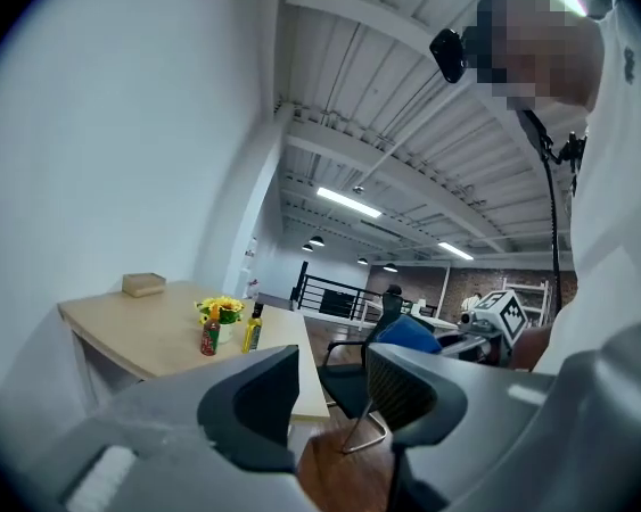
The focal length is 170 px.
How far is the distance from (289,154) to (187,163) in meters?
2.354

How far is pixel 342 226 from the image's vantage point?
4851 mm

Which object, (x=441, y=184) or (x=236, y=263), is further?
(x=441, y=184)

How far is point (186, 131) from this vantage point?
27.60 inches

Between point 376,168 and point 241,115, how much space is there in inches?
65.25

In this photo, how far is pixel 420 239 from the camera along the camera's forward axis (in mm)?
4172

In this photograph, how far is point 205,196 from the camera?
1.194m

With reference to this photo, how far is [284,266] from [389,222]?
10.226 feet

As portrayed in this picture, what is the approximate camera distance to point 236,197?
5.103 ft

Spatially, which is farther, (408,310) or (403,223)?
(403,223)

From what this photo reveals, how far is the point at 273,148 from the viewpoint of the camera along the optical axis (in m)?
1.709

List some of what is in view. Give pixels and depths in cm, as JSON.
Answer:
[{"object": "red bottle", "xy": [207, 336], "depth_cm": 46.9}, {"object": "yellow bottle", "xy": [252, 329], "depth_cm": 57.3}]

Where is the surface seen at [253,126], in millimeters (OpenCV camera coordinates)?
(-705, -1344, 1493)

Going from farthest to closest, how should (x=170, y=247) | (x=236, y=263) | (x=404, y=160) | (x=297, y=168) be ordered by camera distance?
1. (x=297, y=168)
2. (x=404, y=160)
3. (x=236, y=263)
4. (x=170, y=247)

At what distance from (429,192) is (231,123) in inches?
100.78

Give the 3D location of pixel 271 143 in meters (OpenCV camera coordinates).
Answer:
(-0.531, -1.205, 1.636)

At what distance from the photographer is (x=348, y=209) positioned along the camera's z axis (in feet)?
13.124

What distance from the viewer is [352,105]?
155.1cm
